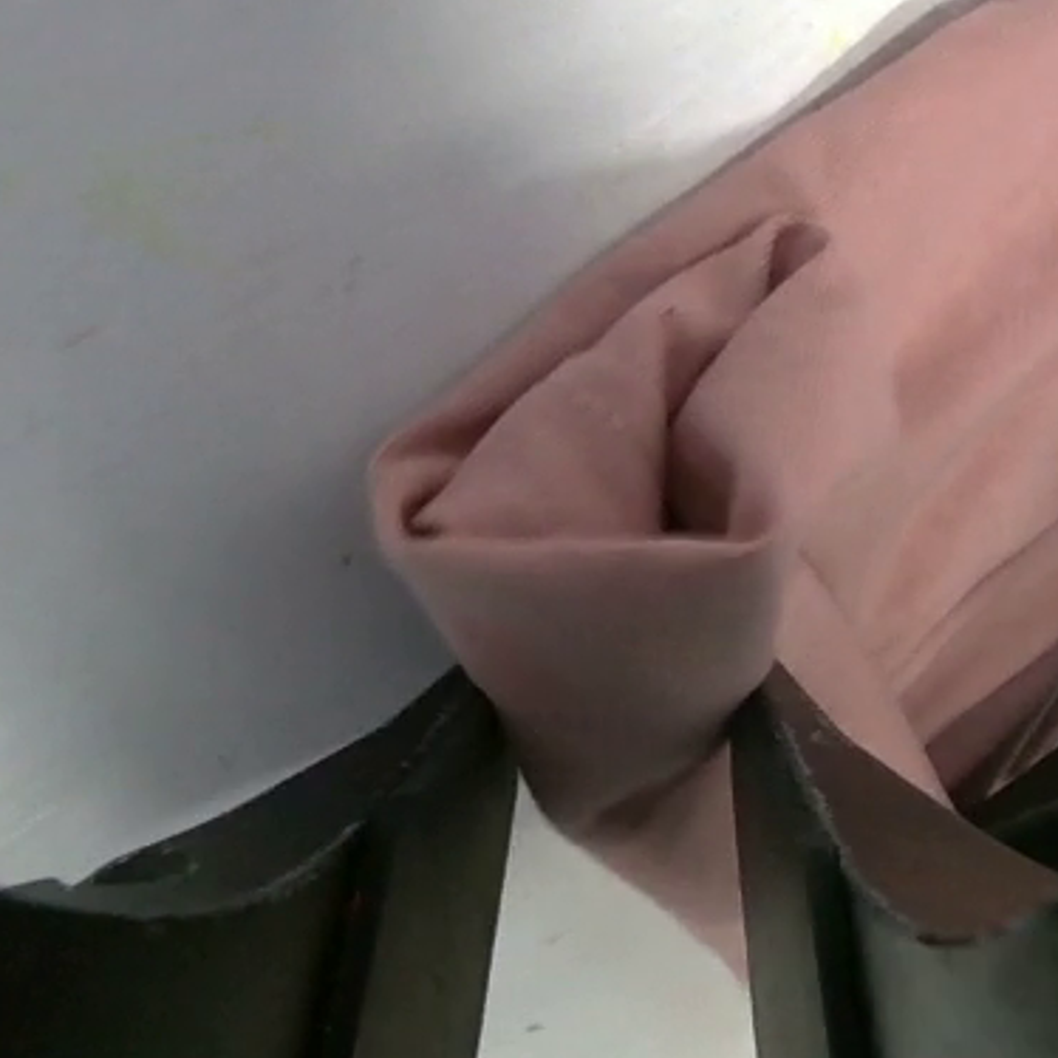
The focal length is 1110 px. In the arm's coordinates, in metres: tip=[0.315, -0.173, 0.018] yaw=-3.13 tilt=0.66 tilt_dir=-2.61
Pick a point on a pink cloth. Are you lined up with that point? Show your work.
Pink cloth: pixel (957, 400)
Going straight down, the gripper lands at: (622, 667)
Error right in the image ≈ 0.060 m
Error up in the image ≈ 0.023 m
Image right, in the arm's axes = (cos(yaw), sin(yaw)) = (cos(-3.13), sin(-3.13)) = (-1.000, -0.012)
Image up, in the arm's axes = (-sin(yaw), cos(yaw)) = (0.012, -1.000)
Move = error right × image right + error up × image up = 0.060 × (-1.000, -0.012) + 0.023 × (0.012, -1.000) = (-0.060, -0.024) m
New position = tip + move = (0.315, -0.173) + (-0.060, -0.024) = (0.255, -0.197) m
Length of the move = √((-0.060)² + (-0.024)²) = 0.065 m
Lined up (within 0.02 m)? 0.065 ≥ 0.02, so no
